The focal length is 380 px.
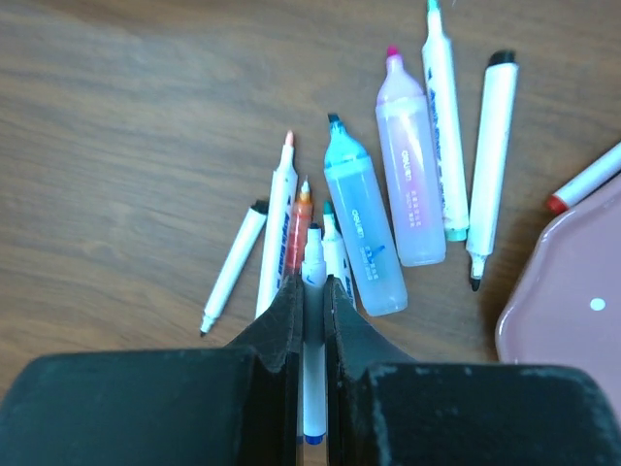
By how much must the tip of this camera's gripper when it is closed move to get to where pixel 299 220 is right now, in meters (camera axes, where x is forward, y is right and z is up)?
(0.046, -0.008, 0.027)

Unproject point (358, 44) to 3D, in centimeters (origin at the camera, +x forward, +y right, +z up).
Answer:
(18.3, 1.9, 9.4)

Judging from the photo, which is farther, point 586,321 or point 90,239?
point 90,239

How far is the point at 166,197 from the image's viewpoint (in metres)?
0.212

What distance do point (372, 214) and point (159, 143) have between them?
0.121m

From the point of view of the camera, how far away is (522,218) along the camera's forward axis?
0.188 metres

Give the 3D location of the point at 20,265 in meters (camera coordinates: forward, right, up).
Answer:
(0.235, -0.185, -0.016)

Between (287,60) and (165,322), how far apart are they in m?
0.163

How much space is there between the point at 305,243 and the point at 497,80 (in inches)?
4.61

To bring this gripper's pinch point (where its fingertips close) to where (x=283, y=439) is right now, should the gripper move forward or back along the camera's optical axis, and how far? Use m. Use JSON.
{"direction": "back", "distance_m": 0.082}

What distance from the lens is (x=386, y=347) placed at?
0.268ft

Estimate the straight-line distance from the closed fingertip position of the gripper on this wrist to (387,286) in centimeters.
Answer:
5.5

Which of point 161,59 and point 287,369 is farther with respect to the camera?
point 161,59

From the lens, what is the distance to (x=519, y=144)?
0.596ft

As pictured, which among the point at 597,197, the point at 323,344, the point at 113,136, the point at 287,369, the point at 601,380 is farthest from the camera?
the point at 113,136

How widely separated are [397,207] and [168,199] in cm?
12.5

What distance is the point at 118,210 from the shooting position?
0.715 feet

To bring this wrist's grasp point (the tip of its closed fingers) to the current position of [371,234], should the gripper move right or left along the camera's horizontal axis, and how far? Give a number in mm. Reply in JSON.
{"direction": "right", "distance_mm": 27}

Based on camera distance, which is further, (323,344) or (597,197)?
(597,197)

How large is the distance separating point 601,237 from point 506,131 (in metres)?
0.064

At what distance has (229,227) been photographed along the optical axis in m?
0.211

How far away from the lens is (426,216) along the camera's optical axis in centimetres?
18.2

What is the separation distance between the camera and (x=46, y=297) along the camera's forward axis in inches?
9.31

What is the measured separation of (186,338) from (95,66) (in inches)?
6.30

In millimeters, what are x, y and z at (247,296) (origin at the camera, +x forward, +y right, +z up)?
(217, -40, -33)

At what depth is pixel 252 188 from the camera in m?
0.204

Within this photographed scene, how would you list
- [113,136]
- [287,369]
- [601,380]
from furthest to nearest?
1. [113,136]
2. [601,380]
3. [287,369]
